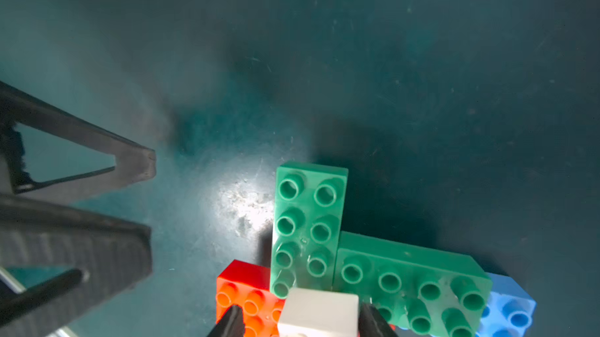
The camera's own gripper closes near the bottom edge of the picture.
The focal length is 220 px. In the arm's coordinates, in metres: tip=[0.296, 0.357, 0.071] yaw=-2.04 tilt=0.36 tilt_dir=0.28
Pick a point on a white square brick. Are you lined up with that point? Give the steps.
White square brick: at (317, 325)
Where the gripper would land: (293, 320)
Gap right in the picture ≈ 0.011 m
Gap up in the picture ≈ 0.002 m
Picture right, in the arm's axes = (cos(yaw), sin(yaw)) = (cos(-2.04), sin(-2.04)) = (-0.452, -0.892)
Picture up, in the arm's axes = (-sin(yaw), cos(yaw)) = (0.892, -0.452)
Move = gap right * picture right + gap up * picture up = 0.011 * (-0.452, -0.892) + 0.002 * (0.892, -0.452) = (-0.003, -0.011) m
Goal = tip + move = (0.296, 0.357) + (-0.003, -0.011) = (0.293, 0.346) m
Length of the move = sqrt((-0.003)^2 + (-0.011)^2) = 0.011 m
Lined up (within 0.02 m)? 0.011 < 0.02, so yes
